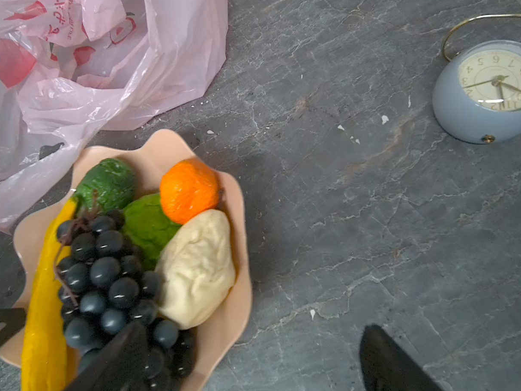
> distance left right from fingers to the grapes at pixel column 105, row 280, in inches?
Left: 4.3 in.
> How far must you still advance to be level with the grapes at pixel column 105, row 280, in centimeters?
9.9 cm.
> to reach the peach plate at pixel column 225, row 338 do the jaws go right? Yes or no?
No.
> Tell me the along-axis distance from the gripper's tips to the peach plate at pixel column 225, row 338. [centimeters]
8.4 cm.
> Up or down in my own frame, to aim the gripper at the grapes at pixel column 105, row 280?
Down.
